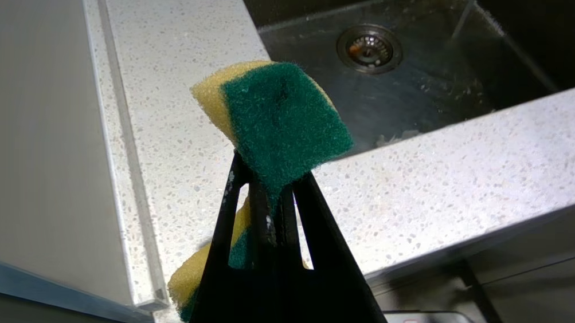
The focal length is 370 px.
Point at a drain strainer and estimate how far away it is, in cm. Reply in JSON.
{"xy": [367, 46], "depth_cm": 66.4}
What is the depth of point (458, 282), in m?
1.062
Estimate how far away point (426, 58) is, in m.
0.647
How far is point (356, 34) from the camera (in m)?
0.677
